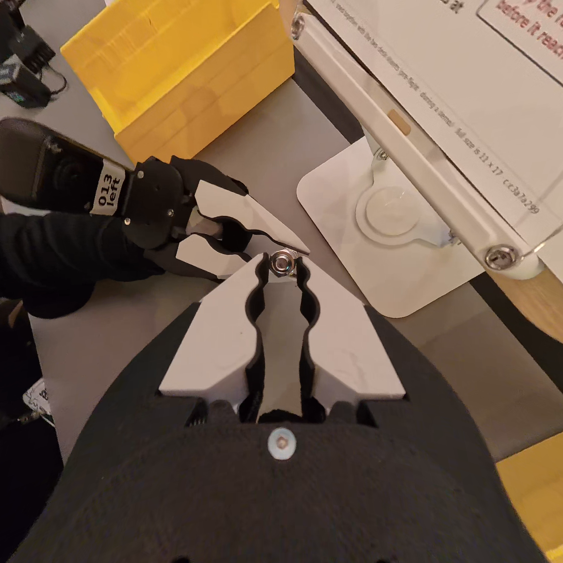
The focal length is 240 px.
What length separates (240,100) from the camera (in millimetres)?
352

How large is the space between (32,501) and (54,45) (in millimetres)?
907

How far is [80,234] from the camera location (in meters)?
0.29

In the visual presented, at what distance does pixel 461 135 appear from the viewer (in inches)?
4.67

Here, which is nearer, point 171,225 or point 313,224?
point 171,225

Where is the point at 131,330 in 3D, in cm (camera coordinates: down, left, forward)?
(7.3, 22.0, 34.7)

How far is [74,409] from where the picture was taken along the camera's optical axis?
34.0 cm

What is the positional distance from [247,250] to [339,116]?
23.6 centimetres

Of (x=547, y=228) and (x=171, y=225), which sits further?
(x=171, y=225)

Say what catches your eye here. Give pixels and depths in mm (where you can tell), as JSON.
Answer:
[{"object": "cable", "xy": [65, 81]}, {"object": "nut", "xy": [281, 262], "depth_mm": 147}]

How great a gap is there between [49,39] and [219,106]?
615mm

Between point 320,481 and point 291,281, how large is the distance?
0.892 feet

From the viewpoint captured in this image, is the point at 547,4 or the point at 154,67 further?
the point at 154,67

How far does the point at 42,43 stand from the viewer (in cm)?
53.3

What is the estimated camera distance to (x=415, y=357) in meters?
0.07

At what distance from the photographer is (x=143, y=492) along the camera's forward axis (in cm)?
4.3

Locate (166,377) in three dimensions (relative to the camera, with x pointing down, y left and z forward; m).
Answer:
(0.027, 0.032, 0.067)

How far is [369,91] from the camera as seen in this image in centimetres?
14.5
